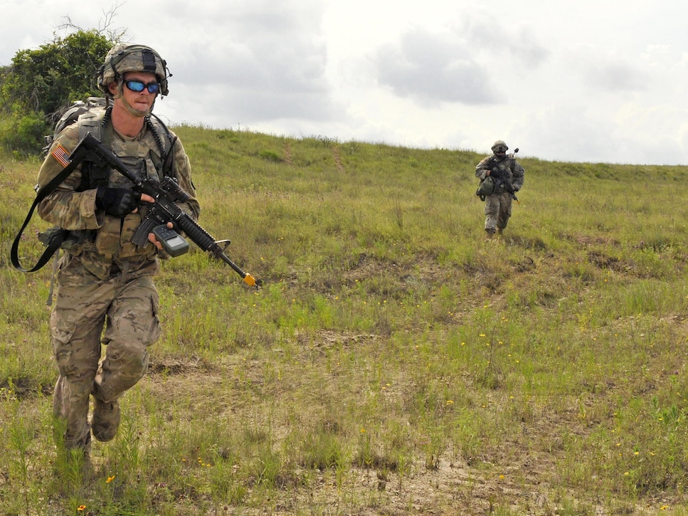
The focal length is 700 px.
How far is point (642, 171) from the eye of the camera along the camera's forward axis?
94.8ft

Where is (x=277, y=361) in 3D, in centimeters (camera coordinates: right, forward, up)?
(-60, 626, -94)

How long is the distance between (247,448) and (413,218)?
8.93 metres

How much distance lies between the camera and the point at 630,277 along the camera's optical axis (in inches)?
412

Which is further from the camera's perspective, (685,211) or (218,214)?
(685,211)

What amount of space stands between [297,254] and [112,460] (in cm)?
647

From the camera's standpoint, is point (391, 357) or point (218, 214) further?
point (218, 214)

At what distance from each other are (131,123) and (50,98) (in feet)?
53.8

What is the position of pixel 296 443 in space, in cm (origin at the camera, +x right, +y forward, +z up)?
(-30, 432, -115)

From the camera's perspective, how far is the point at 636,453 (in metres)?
4.26

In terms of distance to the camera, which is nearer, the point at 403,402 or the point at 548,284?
the point at 403,402

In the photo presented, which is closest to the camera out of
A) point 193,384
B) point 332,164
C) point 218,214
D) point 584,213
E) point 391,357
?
point 193,384

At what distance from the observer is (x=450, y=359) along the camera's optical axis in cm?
650

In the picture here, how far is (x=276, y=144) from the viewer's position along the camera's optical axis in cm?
2485

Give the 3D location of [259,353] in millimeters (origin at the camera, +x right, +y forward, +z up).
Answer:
(-785, 6443, -883)

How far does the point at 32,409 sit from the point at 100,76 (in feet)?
7.69

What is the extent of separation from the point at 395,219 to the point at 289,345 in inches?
237

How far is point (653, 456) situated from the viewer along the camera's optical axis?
4288mm

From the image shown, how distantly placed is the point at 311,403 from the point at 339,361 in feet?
3.87

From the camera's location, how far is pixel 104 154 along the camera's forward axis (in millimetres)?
3775

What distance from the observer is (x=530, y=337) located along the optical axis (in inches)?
287

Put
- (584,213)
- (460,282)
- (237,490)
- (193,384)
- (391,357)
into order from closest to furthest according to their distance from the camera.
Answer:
(237,490)
(193,384)
(391,357)
(460,282)
(584,213)

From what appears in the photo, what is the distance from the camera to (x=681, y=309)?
27.1 feet
